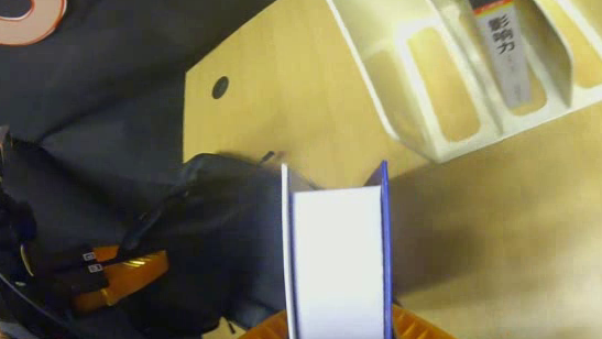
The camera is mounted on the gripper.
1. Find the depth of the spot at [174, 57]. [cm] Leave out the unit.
75.2
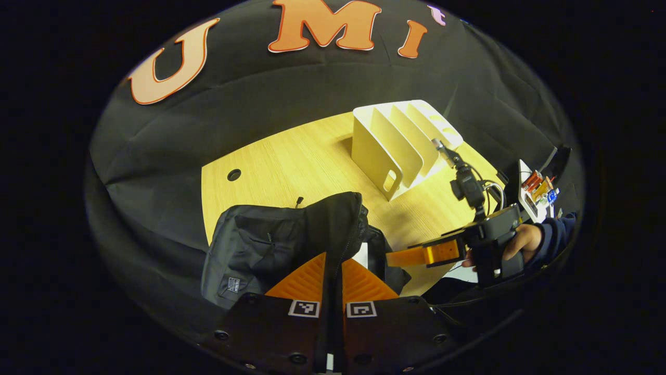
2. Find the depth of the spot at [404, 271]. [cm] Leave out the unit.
32.9
